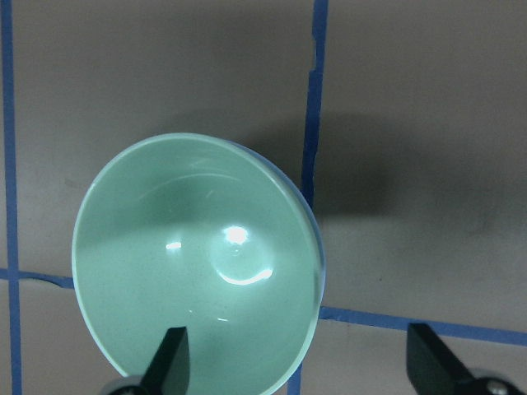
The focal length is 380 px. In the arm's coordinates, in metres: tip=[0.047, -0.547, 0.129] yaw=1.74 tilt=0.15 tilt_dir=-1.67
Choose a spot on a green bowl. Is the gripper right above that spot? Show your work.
Green bowl: at (196, 238)
Where the gripper would land: (308, 260)
Error right in the image ≈ -0.086 m
Error up in the image ≈ 0.019 m
Image right, in the arm's axes = (cos(yaw), sin(yaw)) = (cos(1.74), sin(1.74)) = (-0.168, 0.986)
Image up, in the arm's axes = (-sin(yaw), cos(yaw)) = (-0.986, -0.168)
Move = error right * image right + error up * image up = -0.086 * (-0.168, 0.986) + 0.019 * (-0.986, -0.168) = (-0.004, -0.088) m
Goal = tip + move = (0.047, -0.547) + (-0.004, -0.088) = (0.043, -0.635) m
Distance to move = sqrt((-0.004)^2 + (-0.088)^2) = 0.088 m
Lined up (within 0.02 m)? 0.088 >= 0.02, so no
